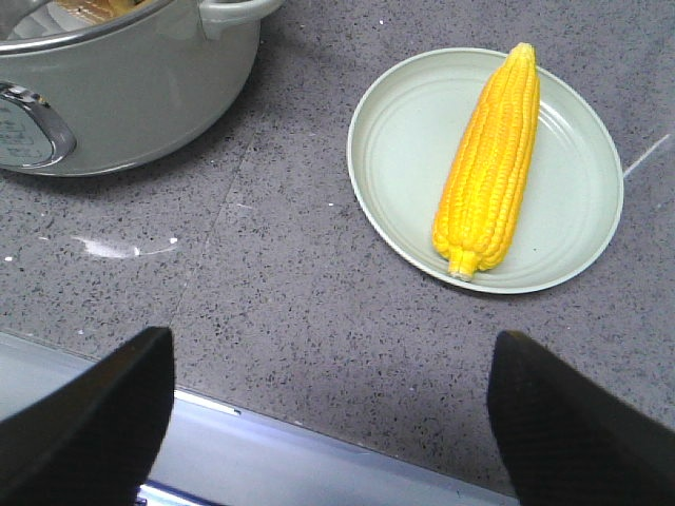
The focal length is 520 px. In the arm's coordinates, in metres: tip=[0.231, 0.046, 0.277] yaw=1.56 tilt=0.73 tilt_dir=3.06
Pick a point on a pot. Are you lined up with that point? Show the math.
Pot: pixel (101, 97)
Going straight down, the gripper lands at: (305, 408)
Error right in the image ~ -0.115 m
Error up in the image ~ 0.150 m
Image right, in the arm's axes = (cos(yaw), sin(yaw)) = (cos(1.56), sin(1.56)) = (0.011, 1.000)
Image up, in the arm's axes = (-sin(yaw), cos(yaw)) = (-1.000, 0.011)
Move = error right * image right + error up * image up = -0.115 * (0.011, 1.000) + 0.150 * (-1.000, 0.011) = (-0.151, -0.113) m
Goal = tip + move = (0.231, 0.046) + (-0.151, -0.113) = (0.080, -0.067) m
Length of the move = sqrt((-0.151)**2 + (-0.113)**2) = 0.189 m
Lined up (within 0.02 m)? 0.189 >= 0.02, so no
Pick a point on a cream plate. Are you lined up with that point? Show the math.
Cream plate: pixel (411, 116)
Going straight down, the gripper lands at: (305, 408)
Error right in the image ~ 0.074 m
Error up in the image ~ 0.212 m
Image right, in the arm's axes = (cos(yaw), sin(yaw)) = (cos(1.56), sin(1.56)) = (0.011, 1.000)
Image up, in the arm's axes = (-sin(yaw), cos(yaw)) = (-1.000, 0.011)
Move = error right * image right + error up * image up = 0.074 * (0.011, 1.000) + 0.212 * (-1.000, 0.011) = (-0.211, 0.076) m
Goal = tip + move = (0.231, 0.046) + (-0.211, 0.076) = (0.020, 0.122) m
Length of the move = sqrt((-0.211)**2 + 0.076**2) = 0.224 m
Lined up (within 0.02 m)? 0.224 >= 0.02, so no
